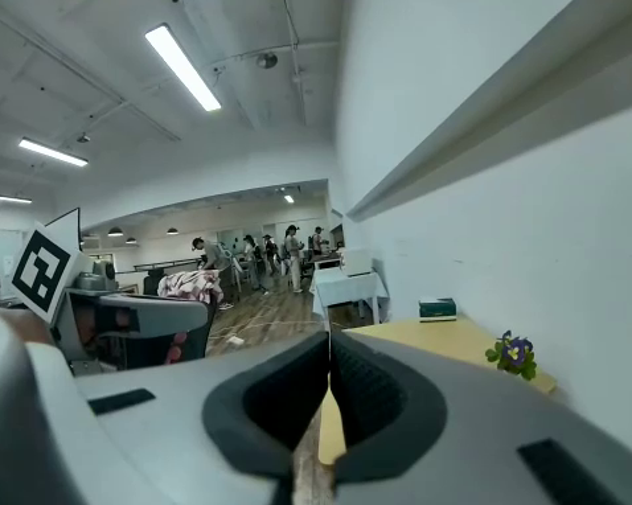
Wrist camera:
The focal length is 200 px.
Find the depth of point <392, 290>. Round it. Answer: 6 ft
Depth of point <339, 74> from the viewer? Round it. Answer: 5 ft
Camera distance of point <327, 93>? Round it. Answer: 7 ft
How far does the camera sit from point <347, 115>? Round it. Answer: 6 ft
Find the distance between point <468, 138> and the camera. Round it. Answer: 2 ft
From the camera, how far is point <341, 181>? Round it. Answer: 10 ft
